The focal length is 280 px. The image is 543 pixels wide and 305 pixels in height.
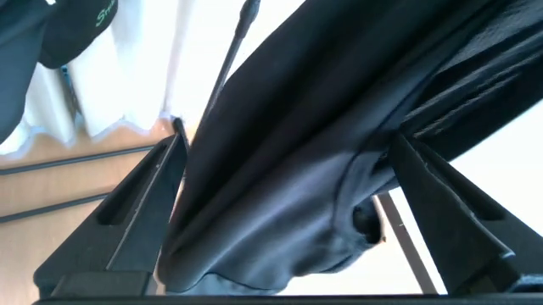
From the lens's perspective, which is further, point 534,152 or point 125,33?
point 534,152

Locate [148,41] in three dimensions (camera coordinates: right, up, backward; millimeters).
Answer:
(-337, 315, -774)

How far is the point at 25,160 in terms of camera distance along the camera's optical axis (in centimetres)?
100.5

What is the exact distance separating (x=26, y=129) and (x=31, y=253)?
0.44m

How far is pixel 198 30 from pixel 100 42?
275 millimetres

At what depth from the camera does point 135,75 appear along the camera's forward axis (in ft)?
3.00

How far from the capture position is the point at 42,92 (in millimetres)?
817

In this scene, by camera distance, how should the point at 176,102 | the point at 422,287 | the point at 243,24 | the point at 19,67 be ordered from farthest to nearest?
the point at 422,287 > the point at 176,102 > the point at 243,24 > the point at 19,67

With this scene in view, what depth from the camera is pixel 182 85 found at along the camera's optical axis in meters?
1.07

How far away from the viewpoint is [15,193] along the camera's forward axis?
3.128 ft

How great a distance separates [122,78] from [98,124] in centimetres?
24.9

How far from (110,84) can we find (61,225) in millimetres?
525

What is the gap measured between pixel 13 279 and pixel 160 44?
2.804ft

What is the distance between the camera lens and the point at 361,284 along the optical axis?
52.45 inches

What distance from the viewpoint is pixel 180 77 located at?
1.04m

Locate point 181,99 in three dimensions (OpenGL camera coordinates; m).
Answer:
(-0.357, 0.223, -1.150)

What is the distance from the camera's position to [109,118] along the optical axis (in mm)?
1089

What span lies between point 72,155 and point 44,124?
144 mm

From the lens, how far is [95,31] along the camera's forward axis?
0.60 meters

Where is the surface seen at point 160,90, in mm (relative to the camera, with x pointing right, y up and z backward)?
(-415, 244, -1070)

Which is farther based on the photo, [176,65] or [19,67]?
[176,65]

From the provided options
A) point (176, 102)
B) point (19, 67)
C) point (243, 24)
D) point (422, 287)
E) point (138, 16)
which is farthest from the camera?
point (422, 287)
